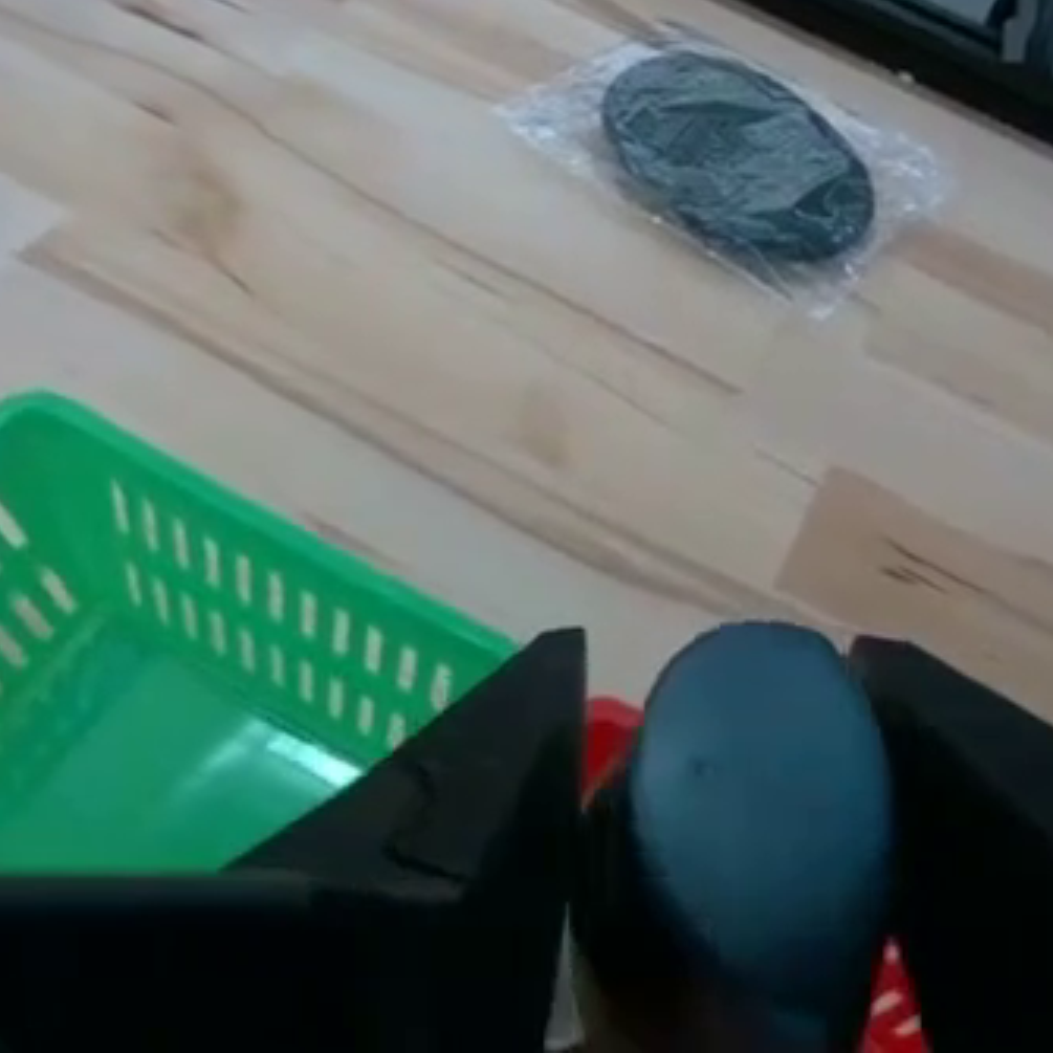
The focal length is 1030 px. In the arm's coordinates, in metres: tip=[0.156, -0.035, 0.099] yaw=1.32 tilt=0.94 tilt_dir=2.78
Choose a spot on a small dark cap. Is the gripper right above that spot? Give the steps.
Small dark cap: at (762, 768)
Going straight down, the gripper lands at: (580, 896)
Offset right in the picture ~ -0.003 m
Offset up in the picture ~ -0.018 m (as if seen from straight overhead; perspective puts the point's pixel above the landing spot)
Picture right, in the arm's axes = (cos(yaw), sin(yaw)) = (cos(1.32), sin(1.32)) = (0.248, 0.969)
Picture up, in the arm's axes = (-sin(yaw), cos(yaw)) = (-0.969, 0.248)
Move = offset right * picture right + offset up * picture up = -0.003 * (0.248, 0.969) + (-0.018) * (-0.969, 0.248) = (0.017, -0.007) m
New position = tip + move = (0.156, -0.035) + (0.017, -0.007) = (0.173, -0.042) m
Distance to move = sqrt(0.017**2 + (-0.007)**2) = 0.018 m
Lined up (within 0.02 m)? 0.018 < 0.02, so yes
